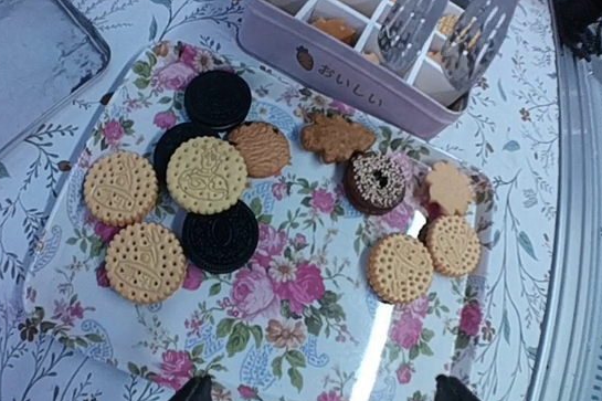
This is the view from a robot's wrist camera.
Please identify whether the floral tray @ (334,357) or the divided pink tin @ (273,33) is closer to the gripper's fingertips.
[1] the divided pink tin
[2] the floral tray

[2]

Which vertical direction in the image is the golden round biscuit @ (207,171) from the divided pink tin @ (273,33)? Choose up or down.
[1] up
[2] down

[2]

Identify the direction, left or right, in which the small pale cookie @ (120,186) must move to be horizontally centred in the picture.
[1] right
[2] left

[1]

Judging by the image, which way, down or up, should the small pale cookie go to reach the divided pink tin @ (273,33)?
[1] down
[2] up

[2]

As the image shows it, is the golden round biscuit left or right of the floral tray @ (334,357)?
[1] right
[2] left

[2]

